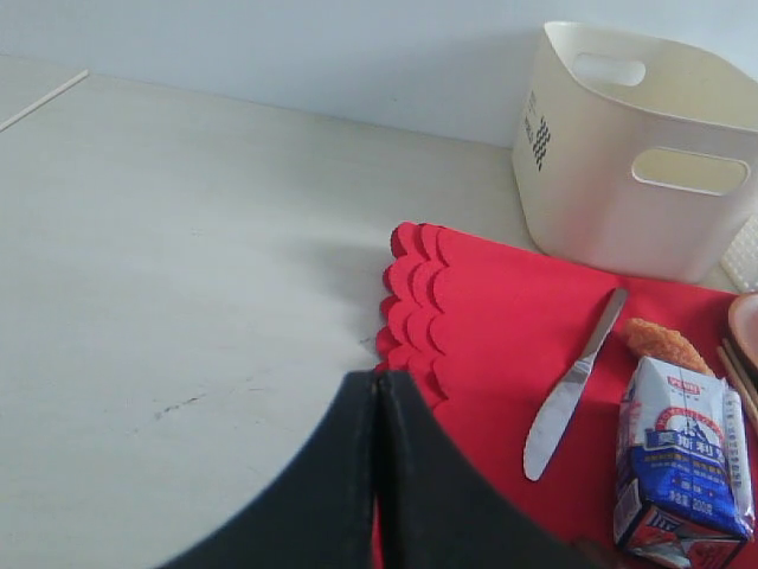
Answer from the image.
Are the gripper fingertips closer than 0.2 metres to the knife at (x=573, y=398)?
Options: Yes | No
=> No
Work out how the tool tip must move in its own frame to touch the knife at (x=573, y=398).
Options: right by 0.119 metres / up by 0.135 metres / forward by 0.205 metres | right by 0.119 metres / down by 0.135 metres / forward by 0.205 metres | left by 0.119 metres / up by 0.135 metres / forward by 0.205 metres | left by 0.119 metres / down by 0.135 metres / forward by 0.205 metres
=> right by 0.119 metres / down by 0.135 metres / forward by 0.205 metres
